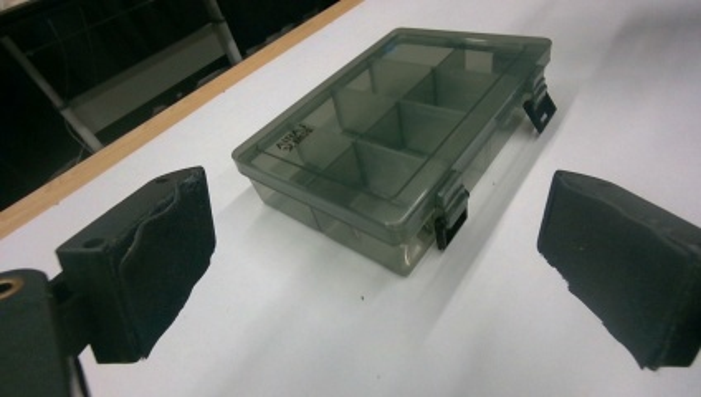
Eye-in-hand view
The distance from the camera to pixel (364, 258) is 21.0 cm.
Pixel (143, 205) sits 7.4 cm from the camera.
Between pixel (276, 60) and pixel (339, 43), the distance is 8.3 cm.
The scene depth at pixel (587, 169) is 22.1 cm.
Pixel (384, 257) appears at a camera distance of 19.5 cm.
Pixel (143, 205) and pixel (384, 257) sit about 13.9 cm from each other.
Looking at pixel (276, 60) and pixel (602, 68), the one further back is pixel (276, 60).
By my estimate, pixel (339, 43) is 45.5 cm from the camera.
